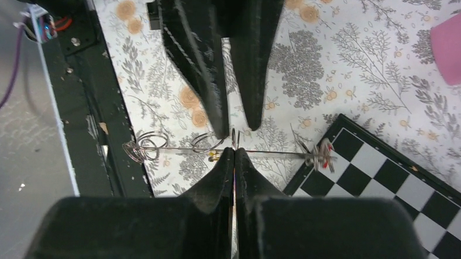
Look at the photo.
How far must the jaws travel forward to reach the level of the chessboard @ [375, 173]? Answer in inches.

3.4

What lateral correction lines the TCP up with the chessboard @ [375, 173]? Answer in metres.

0.194 to the right

